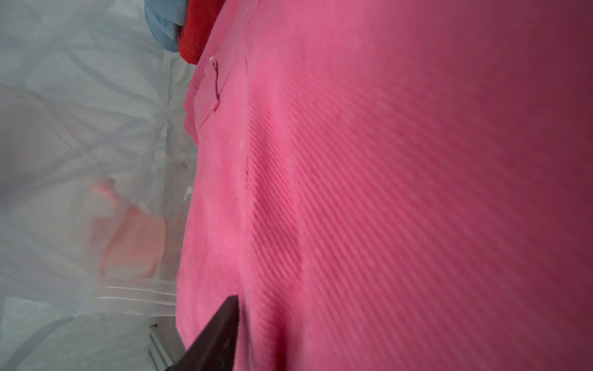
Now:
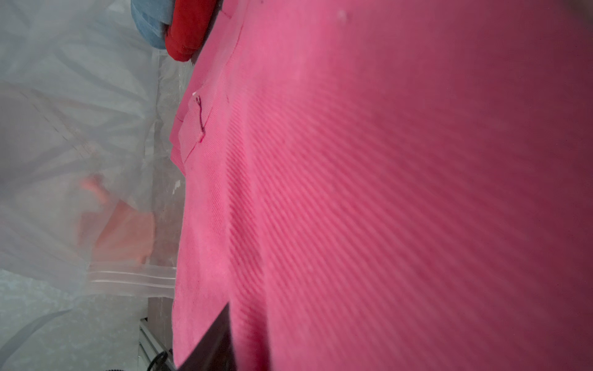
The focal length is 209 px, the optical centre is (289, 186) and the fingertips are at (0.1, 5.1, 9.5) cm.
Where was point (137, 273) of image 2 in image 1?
[145, 289]
